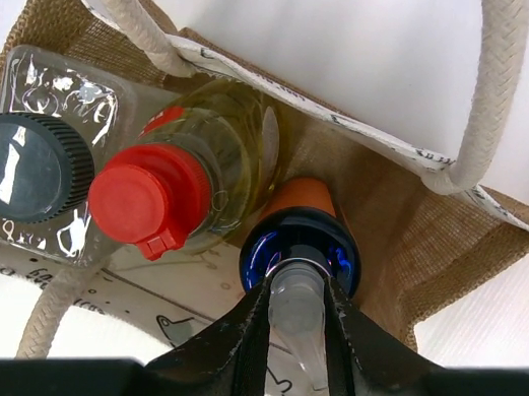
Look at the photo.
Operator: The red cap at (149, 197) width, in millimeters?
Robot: 28 millimeters
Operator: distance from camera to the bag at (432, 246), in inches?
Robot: 8.4 inches
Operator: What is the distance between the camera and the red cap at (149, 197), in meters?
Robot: 0.100 meters
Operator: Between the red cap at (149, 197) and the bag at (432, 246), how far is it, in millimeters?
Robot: 157 millimeters
